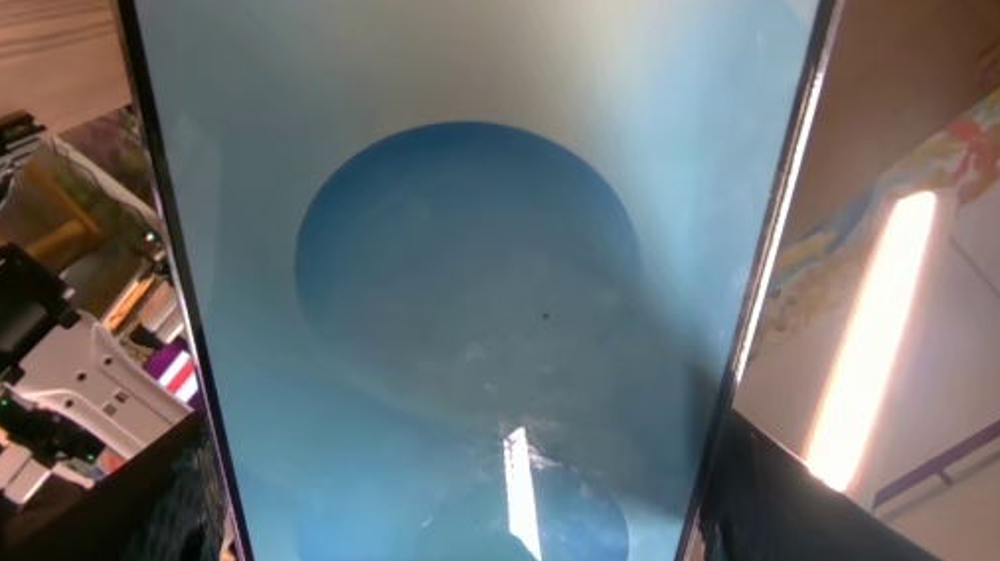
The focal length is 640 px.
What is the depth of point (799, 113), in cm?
7.2
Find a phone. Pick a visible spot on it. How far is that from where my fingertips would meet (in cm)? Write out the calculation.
Where the fingertips would meet: pixel (461, 440), depth ≈ 9.5 cm
Phone: pixel (477, 56), depth ≈ 7.1 cm
Forward = object depth − fingertip depth = 7.1 − 9.5 = -2.4 cm
Right of the fingertips ≈ 0.2 cm
Down from the fingertips ≈ -5.1 cm
Total distance = √(forward² + right² + down²) = √((-2.4)² + 0.2² + (-5.1)²) = 5.6 cm
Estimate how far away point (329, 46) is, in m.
0.07
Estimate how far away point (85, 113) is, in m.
0.66
